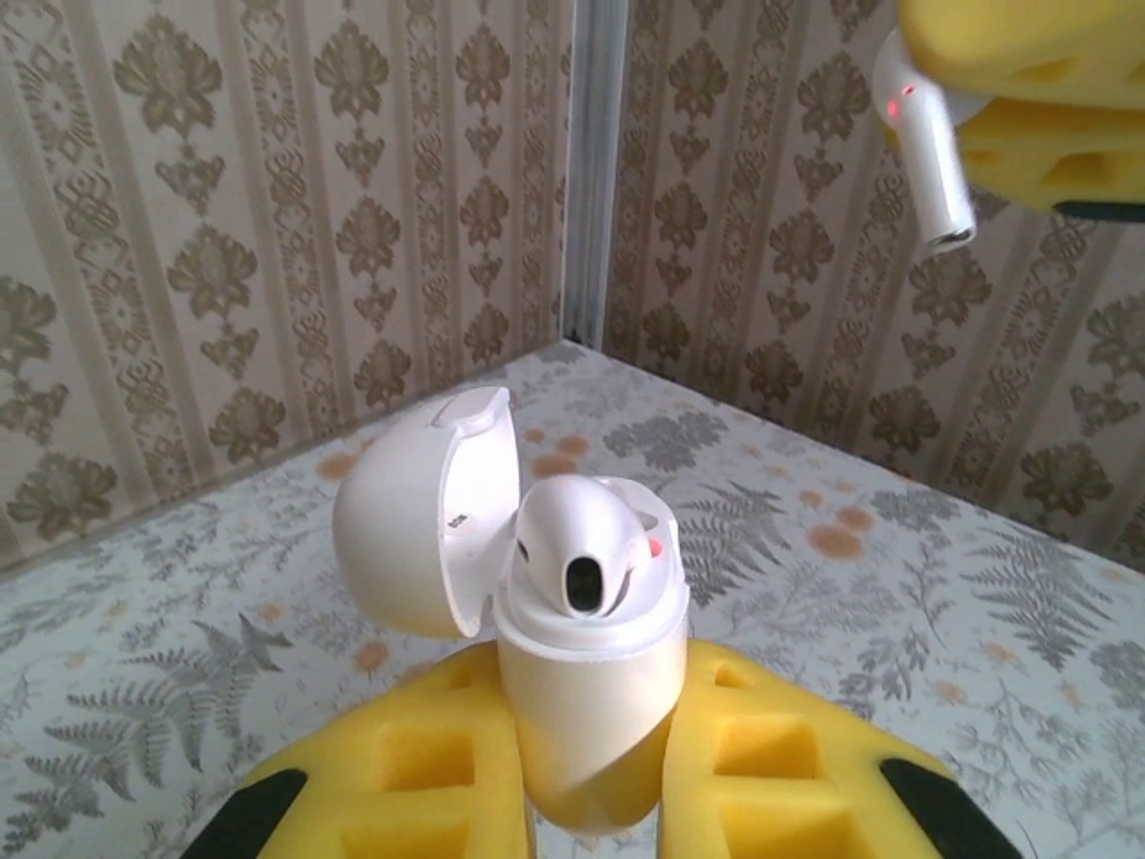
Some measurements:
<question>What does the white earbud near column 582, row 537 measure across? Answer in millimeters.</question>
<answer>The white earbud near column 582, row 537: about 14 millimeters.</answer>
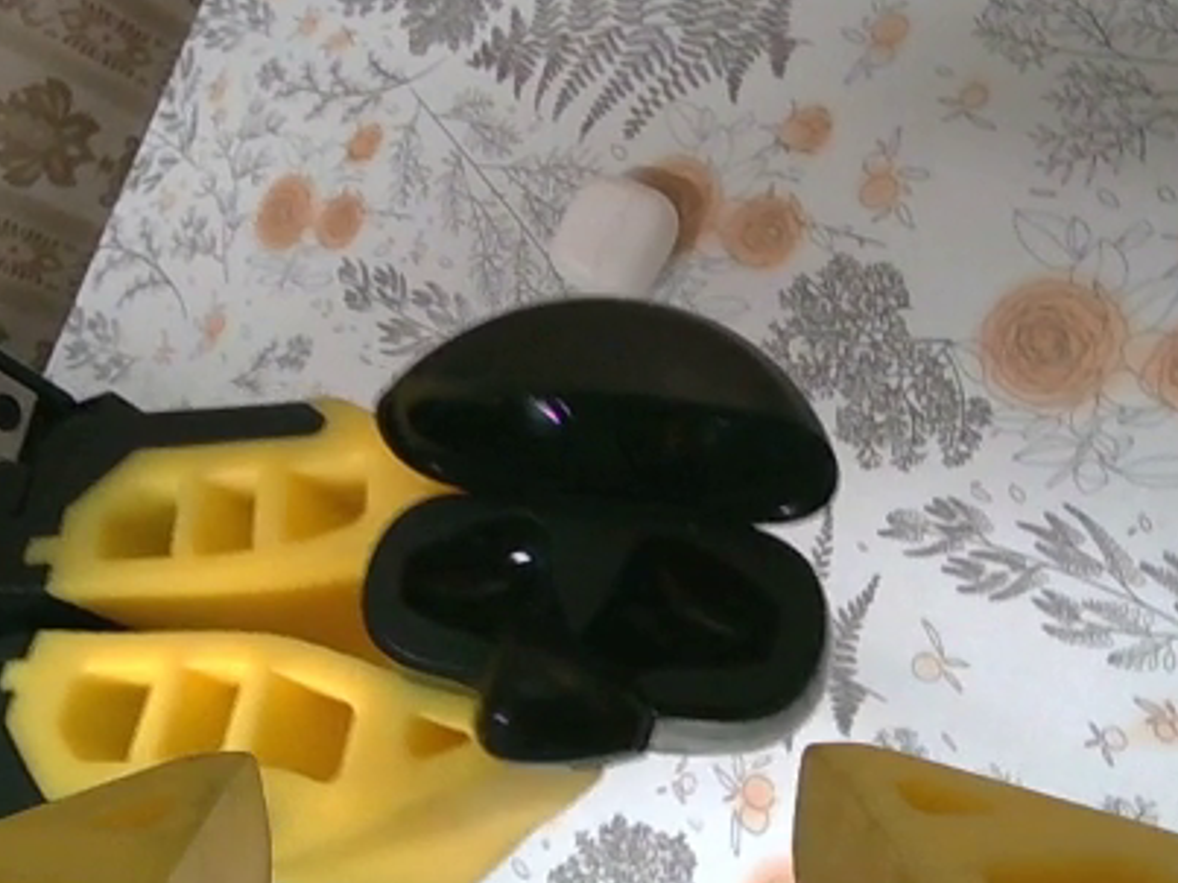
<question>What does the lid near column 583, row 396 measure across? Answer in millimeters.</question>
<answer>The lid near column 583, row 396: about 21 millimeters.</answer>
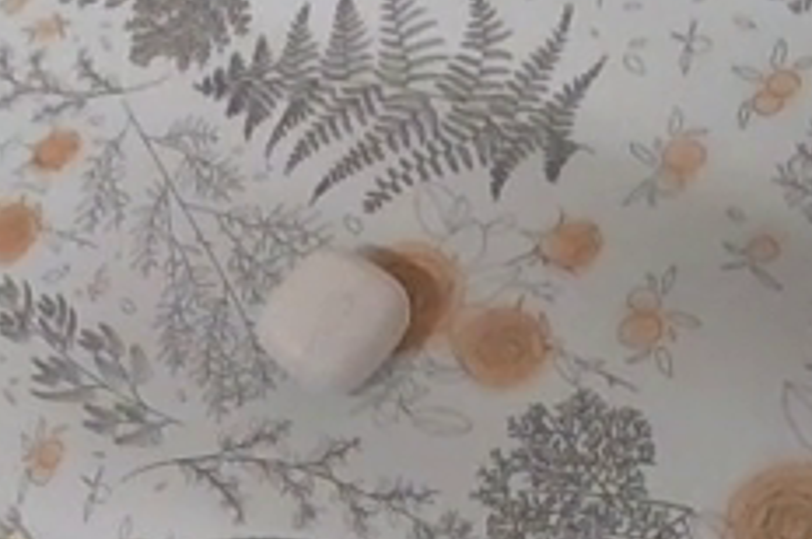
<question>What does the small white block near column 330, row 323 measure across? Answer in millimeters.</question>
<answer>The small white block near column 330, row 323: about 45 millimeters.</answer>
